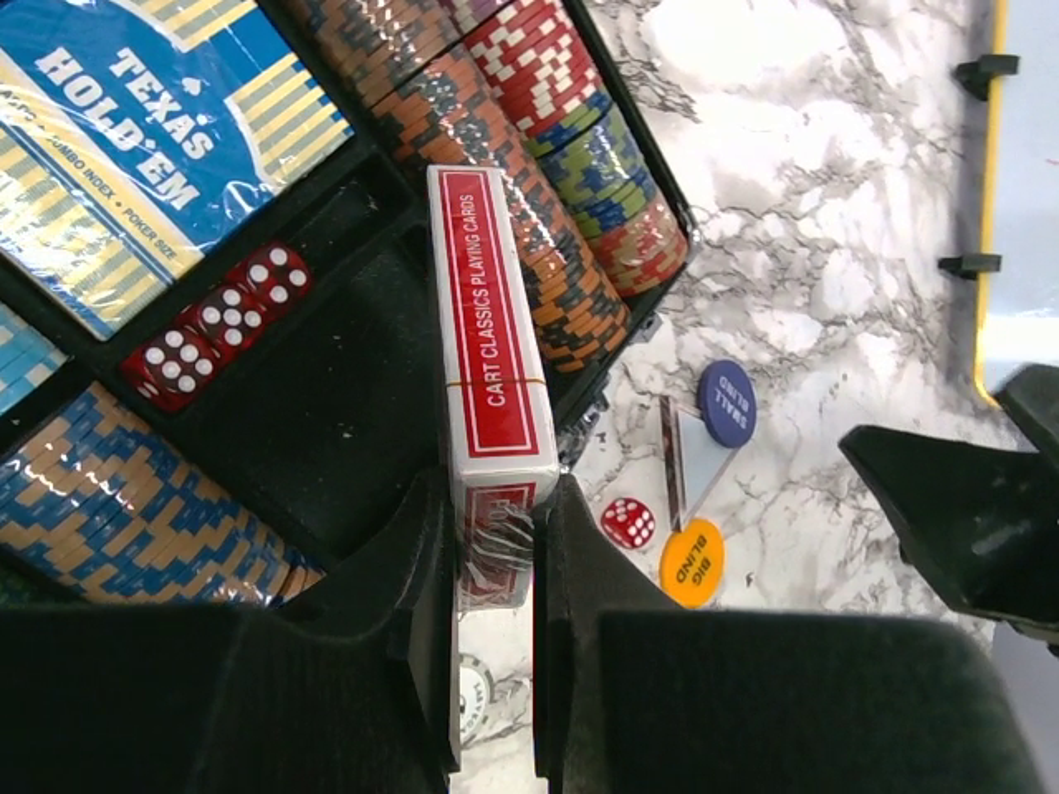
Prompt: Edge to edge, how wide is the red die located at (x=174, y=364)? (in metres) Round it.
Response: approx. 0.02 metres

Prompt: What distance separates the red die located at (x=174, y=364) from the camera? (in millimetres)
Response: approx. 166 millimetres

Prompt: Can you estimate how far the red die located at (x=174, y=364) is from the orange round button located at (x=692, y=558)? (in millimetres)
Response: approx. 265 millimetres

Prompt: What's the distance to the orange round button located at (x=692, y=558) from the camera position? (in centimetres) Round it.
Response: approx. 34 centimetres

